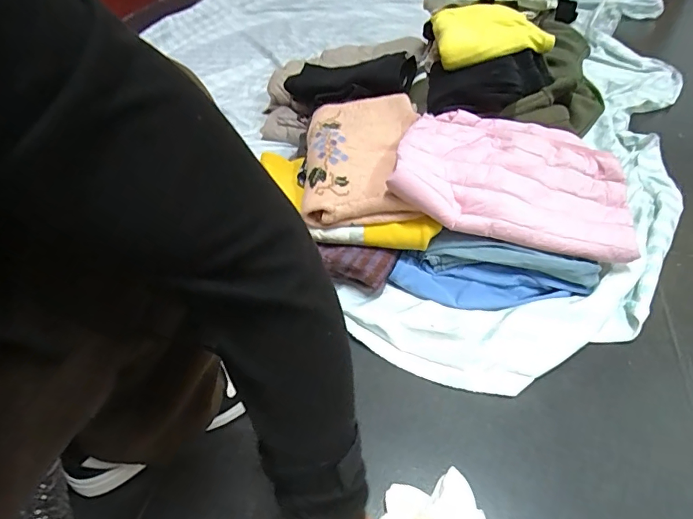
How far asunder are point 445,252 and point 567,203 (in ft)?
0.645

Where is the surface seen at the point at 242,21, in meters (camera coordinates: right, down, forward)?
(-0.400, -0.919, 1.729)

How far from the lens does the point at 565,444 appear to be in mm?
523

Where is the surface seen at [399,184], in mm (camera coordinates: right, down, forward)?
(75, -108, 640)

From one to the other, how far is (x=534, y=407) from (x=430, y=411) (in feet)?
0.419

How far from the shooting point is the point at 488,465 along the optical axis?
0.522 metres

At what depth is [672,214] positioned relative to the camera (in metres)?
0.783

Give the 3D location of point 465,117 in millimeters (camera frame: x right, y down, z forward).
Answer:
(200, -239, 751)

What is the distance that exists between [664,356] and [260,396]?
0.587 metres

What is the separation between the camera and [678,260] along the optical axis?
741mm

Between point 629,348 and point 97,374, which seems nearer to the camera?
point 97,374

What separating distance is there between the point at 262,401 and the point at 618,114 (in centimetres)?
109.3

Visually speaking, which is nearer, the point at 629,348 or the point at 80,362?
the point at 80,362

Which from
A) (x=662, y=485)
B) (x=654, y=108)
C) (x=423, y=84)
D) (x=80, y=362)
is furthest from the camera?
(x=654, y=108)

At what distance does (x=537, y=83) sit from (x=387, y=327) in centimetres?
50.5

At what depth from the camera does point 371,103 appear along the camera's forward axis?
0.833 metres

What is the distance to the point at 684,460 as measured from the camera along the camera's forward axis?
0.516 meters

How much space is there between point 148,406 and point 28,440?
112 millimetres

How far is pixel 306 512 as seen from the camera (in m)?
0.315

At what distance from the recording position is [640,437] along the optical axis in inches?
20.94

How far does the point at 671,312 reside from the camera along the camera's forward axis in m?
0.667

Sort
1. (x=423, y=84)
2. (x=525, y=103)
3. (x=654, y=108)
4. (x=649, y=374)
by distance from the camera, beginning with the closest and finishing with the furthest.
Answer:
(x=649, y=374) → (x=525, y=103) → (x=423, y=84) → (x=654, y=108)

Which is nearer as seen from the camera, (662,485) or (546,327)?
(662,485)
